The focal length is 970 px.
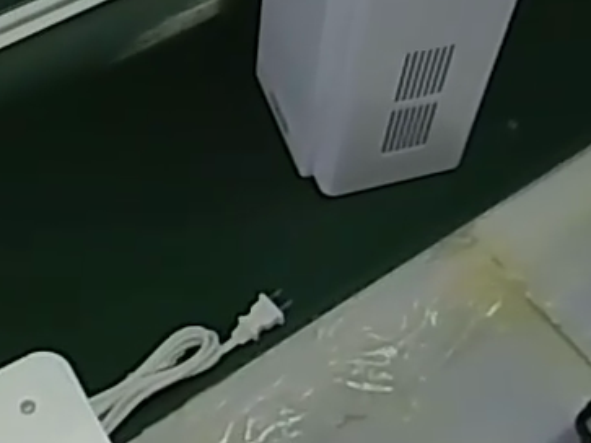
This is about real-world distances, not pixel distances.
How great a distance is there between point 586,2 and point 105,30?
61.8 centimetres

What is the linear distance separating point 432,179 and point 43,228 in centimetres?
38.2

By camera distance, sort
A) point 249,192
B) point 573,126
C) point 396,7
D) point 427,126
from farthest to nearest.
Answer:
point 573,126 > point 249,192 > point 427,126 > point 396,7

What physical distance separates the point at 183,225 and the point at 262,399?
0.853 ft

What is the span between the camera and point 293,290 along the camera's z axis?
0.898m

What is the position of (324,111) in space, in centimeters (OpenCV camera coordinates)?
(2.4, -8.9, 79.1)

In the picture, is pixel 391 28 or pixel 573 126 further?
pixel 573 126

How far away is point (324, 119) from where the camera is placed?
31.43 inches

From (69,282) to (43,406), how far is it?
0.622 metres

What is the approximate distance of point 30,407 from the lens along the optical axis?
354 millimetres

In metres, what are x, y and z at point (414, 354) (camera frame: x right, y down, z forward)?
(0.089, 0.100, 0.770)

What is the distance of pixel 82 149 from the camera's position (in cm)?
94.7

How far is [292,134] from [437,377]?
0.805ft

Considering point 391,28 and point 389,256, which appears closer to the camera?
point 391,28

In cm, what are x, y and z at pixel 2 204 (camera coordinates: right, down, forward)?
(-29.1, -1.6, 94.8)

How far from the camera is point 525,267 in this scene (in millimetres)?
828

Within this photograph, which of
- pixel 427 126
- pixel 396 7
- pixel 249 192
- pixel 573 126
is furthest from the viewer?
pixel 573 126

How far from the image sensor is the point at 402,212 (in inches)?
34.81

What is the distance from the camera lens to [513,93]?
1.306 m

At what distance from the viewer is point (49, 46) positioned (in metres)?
0.939

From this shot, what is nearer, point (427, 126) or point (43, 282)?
point (427, 126)

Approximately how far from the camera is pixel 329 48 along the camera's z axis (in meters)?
0.735

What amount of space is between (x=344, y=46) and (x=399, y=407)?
10.67 inches
